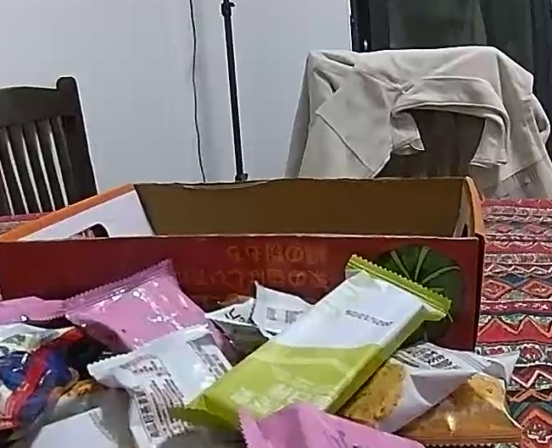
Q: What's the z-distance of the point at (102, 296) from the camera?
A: Roughly 33.9 centimetres.
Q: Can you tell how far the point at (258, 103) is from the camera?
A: Roughly 204.0 centimetres.
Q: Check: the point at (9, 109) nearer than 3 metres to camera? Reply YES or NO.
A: YES.
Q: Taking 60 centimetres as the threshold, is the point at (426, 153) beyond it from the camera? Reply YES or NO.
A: YES.
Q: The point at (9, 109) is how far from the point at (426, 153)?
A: Roughly 85.8 centimetres.
